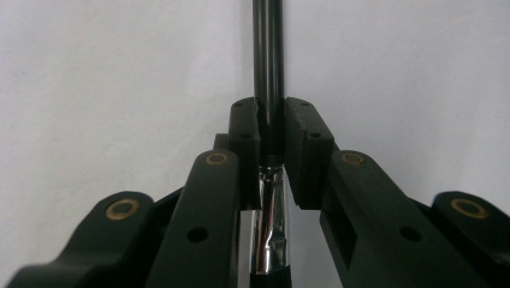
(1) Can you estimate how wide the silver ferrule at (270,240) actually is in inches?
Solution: Approx. 0.5 inches.
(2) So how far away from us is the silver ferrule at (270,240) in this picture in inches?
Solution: Approx. 3.9 inches.
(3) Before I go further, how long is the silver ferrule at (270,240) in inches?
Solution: Approx. 1.5 inches.
